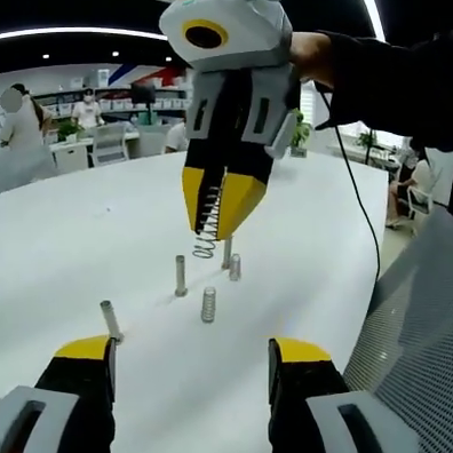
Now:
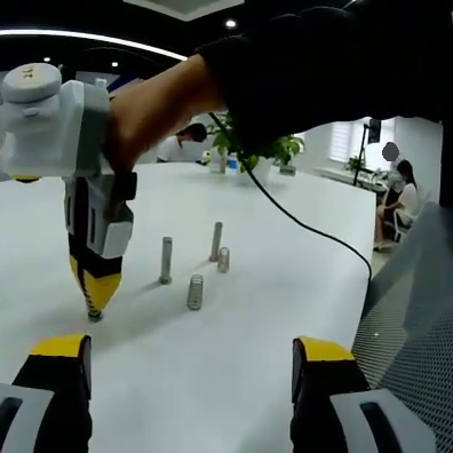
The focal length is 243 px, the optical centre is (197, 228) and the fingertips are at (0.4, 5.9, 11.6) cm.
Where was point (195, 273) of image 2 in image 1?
[207, 285]
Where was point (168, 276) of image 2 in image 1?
[183, 288]
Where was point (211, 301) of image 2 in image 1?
[223, 312]
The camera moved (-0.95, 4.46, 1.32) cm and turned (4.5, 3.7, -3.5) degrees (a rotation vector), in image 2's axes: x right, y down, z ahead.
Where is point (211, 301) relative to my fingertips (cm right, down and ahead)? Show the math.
Same point in image 1: (223, 312)
Lens distortion: small
Without the rotation = (223, 312) rotated by (-4.5, -3.7, 3.5) degrees = (202, 335)
Shift in y = 335 - 301 = 34 px
Pixels from centre = 335 - 228 = 107 px
Depth = (focal length * move down - pixels from centre * move ahead) / shift = (243 * 4.46 - 107 * 1.32) / 34 = (1083.78 - 141.24) / 34 = 942.54 / 34 = 27.7 cm
Right of the camera ≈ 1.6 cm
Down from the camera ≈ 8.6 cm
Offset = (right, down, depth) - fingertips = (1.6, 8.6, 27.7) - (0.4, 5.9, 11.6) = (1.2, 2.7, 16.1) cm
Is that point where the fingertips would close? no
